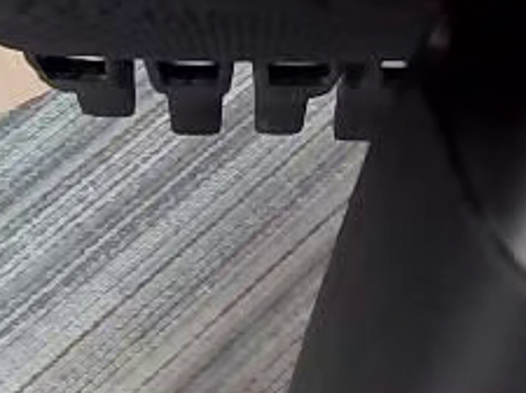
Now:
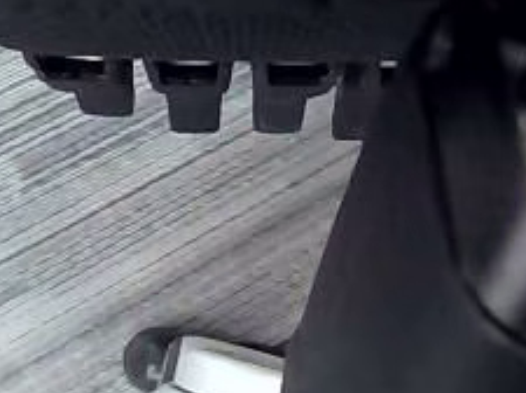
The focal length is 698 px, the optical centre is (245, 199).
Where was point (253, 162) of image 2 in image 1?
[181, 296]
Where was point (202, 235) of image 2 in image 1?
[139, 390]
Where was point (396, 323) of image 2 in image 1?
on the gripper
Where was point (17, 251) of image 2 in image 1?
out of view
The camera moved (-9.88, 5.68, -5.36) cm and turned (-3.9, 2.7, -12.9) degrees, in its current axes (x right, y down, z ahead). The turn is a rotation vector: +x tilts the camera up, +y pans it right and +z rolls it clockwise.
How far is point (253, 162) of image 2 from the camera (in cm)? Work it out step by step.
In image 1: (181, 296)
Lens distortion: small
With the camera's turn undone = (181, 296) rotated by (3.9, -2.7, 12.9) degrees = (134, 228)
Parallax in x = 134 - 253 = -119 px
Pixels from centre = 134 - 245 = -111 px
Depth = (focal length × move right - pixels from centre × move ahead) / parallax = (698 × (-9.88) - (-111) × (-5.36)) / (-119) = (-6896.24 - 594.96) / (-119) = -7491.2 / (-119) = 63.0 cm
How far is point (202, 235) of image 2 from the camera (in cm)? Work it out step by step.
In image 1: (139, 390)
Lens distortion: small
With the camera's turn undone = (139, 390) rotated by (3.9, -2.7, 12.9) degrees = (73, 310)
Parallax in x = 73 - 202 = -129 px
Pixels from centre = 73 - 245 = -172 px
Depth = (focal length × move right - pixels from centre × move ahead) / parallax = (698 × (-9.88) - (-172) × (-5.36)) / (-129) = (-6896.24 - 921.92) / (-129) = -7818.16 / (-129) = 60.6 cm
